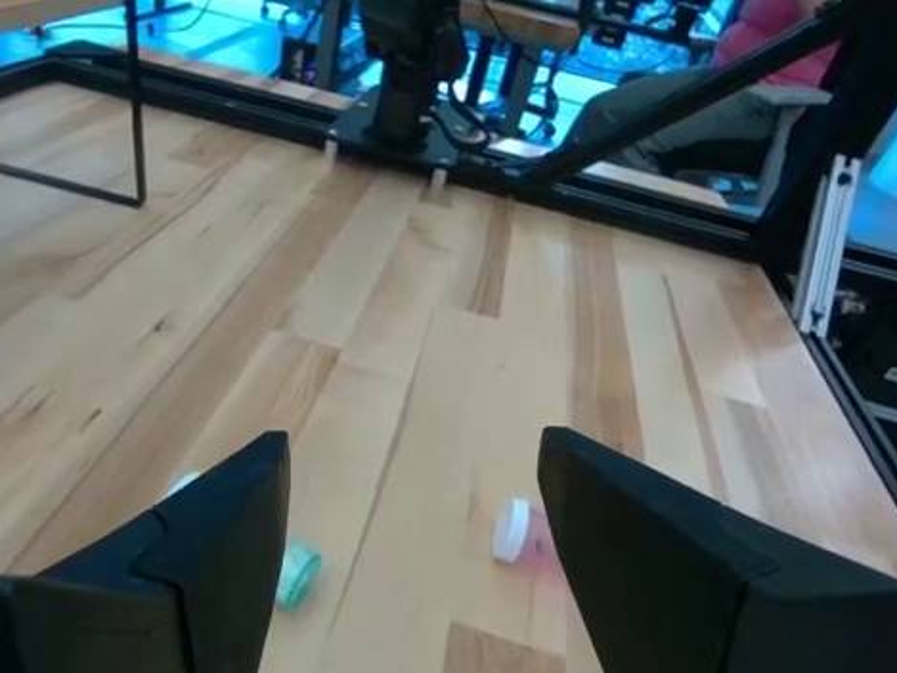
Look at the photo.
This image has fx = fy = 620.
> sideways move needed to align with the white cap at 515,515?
About 55mm to the right.
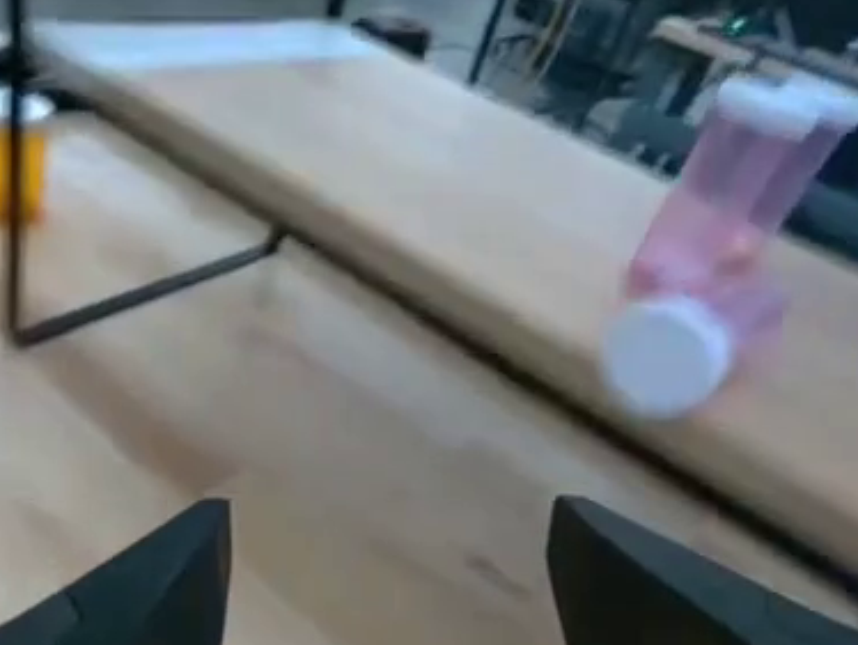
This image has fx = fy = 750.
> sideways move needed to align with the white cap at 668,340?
About 69mm to the right.
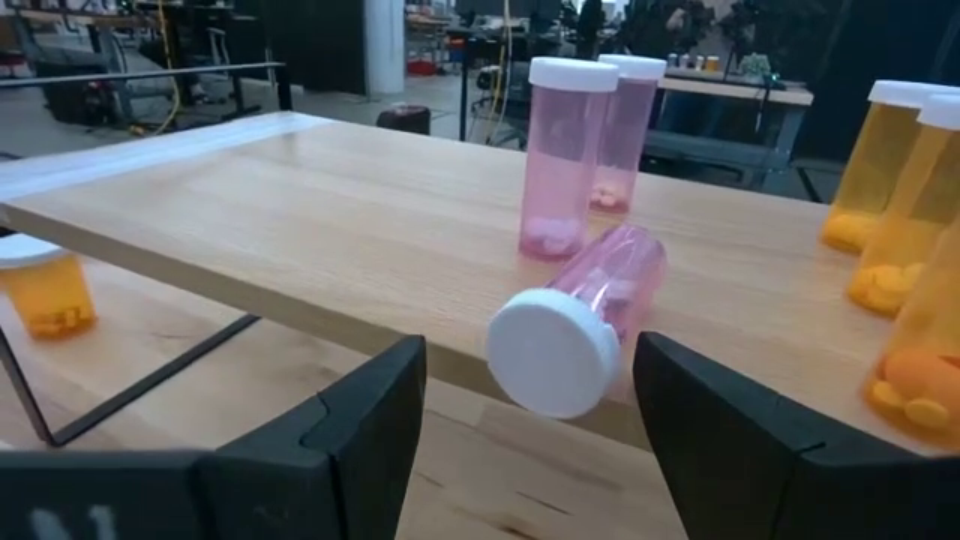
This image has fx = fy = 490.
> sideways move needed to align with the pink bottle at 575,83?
About 15mm to the right.
